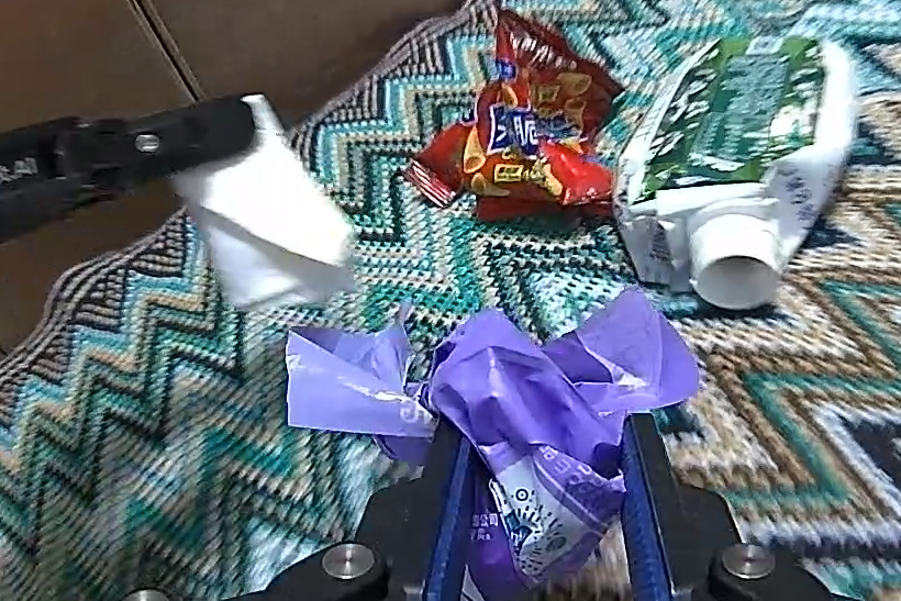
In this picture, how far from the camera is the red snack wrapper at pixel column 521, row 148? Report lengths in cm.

23.8 centimetres

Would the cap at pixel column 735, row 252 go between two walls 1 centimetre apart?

no

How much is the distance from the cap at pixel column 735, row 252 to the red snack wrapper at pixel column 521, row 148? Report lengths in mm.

90 millimetres

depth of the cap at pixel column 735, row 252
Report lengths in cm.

18.4 centimetres

